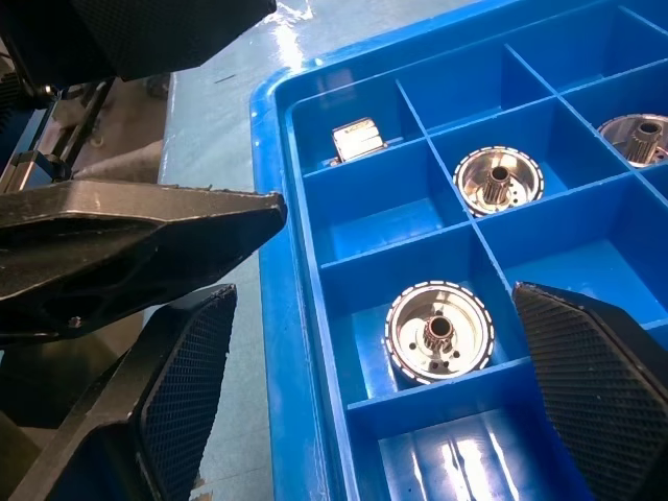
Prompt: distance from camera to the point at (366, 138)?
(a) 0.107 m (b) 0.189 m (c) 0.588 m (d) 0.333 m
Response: b

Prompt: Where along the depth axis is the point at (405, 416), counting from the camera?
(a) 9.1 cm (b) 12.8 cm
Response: b

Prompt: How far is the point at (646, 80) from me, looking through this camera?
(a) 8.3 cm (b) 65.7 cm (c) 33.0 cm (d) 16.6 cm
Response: d

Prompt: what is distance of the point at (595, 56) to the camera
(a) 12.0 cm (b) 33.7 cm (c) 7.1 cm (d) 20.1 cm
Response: d

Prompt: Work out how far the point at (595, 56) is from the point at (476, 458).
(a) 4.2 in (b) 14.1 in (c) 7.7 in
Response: c

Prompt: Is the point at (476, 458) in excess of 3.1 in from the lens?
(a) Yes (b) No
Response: a

